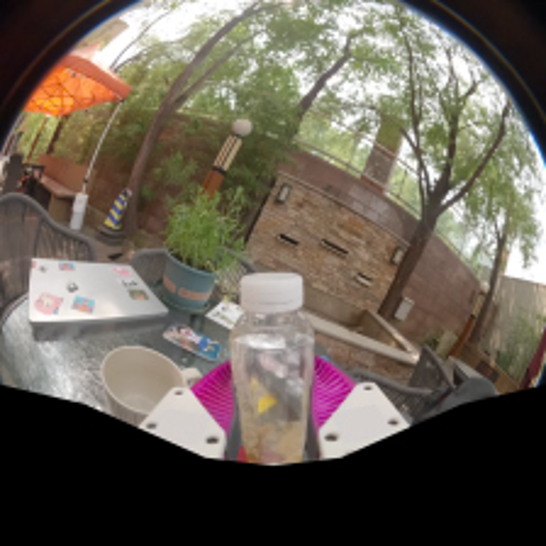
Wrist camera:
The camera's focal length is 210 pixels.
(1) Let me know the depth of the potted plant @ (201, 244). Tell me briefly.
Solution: From where the picture was taken, the potted plant @ (201, 244) is about 0.45 m away.
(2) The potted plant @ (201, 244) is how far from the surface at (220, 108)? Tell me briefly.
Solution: Straight-line distance, the surface at (220, 108) to the potted plant @ (201, 244): 2.53 m.
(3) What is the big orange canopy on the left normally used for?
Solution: It is normally used to give people shade from the sun or shelter from rain.
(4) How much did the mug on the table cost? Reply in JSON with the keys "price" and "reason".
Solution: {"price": null, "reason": "The photo doesn't show what the mug cost."}
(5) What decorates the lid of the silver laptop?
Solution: Several small stickers
